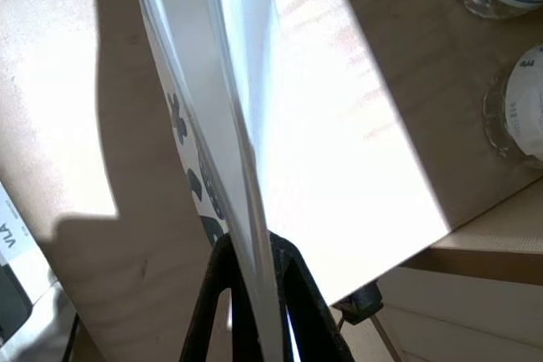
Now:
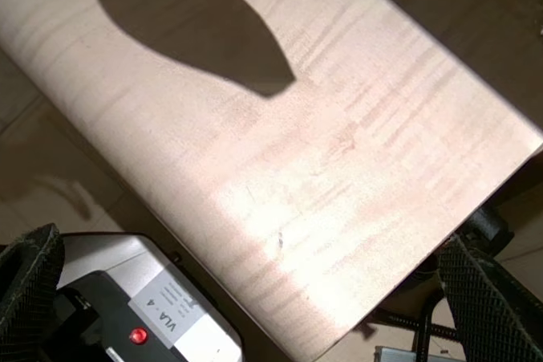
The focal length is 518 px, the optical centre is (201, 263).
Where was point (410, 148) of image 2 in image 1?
[317, 200]
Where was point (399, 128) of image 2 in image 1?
[313, 173]
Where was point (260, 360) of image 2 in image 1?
hidden
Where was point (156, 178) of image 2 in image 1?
[5, 142]
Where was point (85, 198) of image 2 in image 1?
out of view
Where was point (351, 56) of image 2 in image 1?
[289, 67]
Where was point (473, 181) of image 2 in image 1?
[367, 257]
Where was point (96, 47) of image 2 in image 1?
out of view
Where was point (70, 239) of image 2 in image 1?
out of view
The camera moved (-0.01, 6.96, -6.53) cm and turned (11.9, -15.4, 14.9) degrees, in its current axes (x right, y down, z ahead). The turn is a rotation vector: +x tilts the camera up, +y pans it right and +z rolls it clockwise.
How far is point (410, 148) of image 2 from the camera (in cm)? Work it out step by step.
Same point in image 1: (317, 200)
Lens distortion: small
Without the rotation = (317, 200) rotated by (-11.9, 15.4, -14.9) degrees = (465, 257)
Parallax in y = 257 - 148 = 109 px
Pixels from centre = 257 - 263 = -6 px
Depth = (focal length * move down - pixels from centre * move ahead) / parallax = (518 * 6.96 - (-6) * (-6.53)) / 109 = (3605.28 - 39.18) / 109 = 3566.1 / 109 = 32.7 cm
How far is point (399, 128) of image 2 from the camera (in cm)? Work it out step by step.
Same point in image 1: (313, 173)
Lens distortion: small
Without the rotation = (313, 173) rotated by (-11.9, 15.4, -14.9) degrees = (450, 231)
Parallax in y = 231 - 128 = 103 px
Pixels from centre = 231 - 263 = -32 px
Depth = (focal length * move down - pixels from centre * move ahead) / parallax = (518 * 6.96 - (-32) * (-6.53)) / 103 = (3605.28 - 208.96) / 103 = 3396.32 / 103 = 33.0 cm
